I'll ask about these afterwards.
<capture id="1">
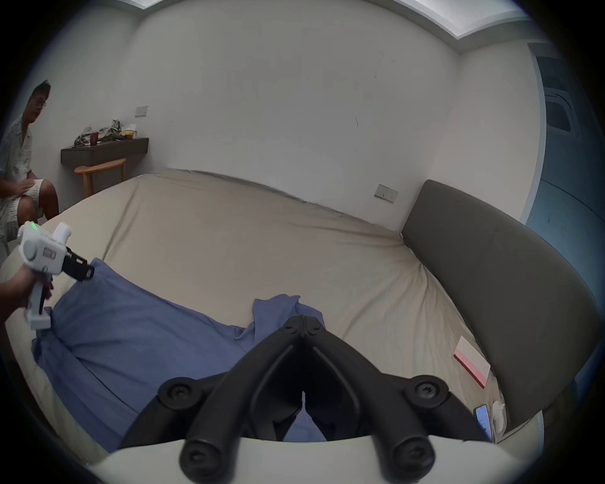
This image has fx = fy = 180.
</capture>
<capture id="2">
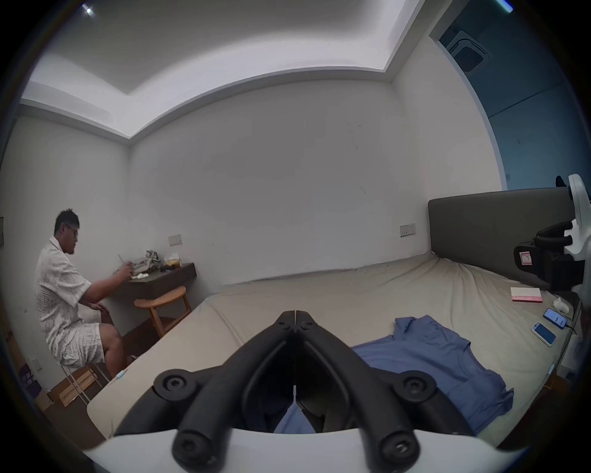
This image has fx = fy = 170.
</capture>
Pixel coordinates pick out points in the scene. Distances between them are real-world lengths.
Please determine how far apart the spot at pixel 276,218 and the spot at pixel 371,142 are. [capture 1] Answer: 84.2 cm
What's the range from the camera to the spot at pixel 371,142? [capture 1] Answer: 104.2 cm
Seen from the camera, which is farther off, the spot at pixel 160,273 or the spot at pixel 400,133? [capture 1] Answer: the spot at pixel 400,133
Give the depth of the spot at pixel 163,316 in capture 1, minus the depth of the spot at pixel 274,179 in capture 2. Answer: -111.5 cm
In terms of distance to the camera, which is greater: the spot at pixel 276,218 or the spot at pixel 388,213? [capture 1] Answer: the spot at pixel 388,213
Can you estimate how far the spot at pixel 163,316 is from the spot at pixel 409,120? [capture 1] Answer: 160.1 cm
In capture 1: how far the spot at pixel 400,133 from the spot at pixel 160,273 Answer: 148.4 cm
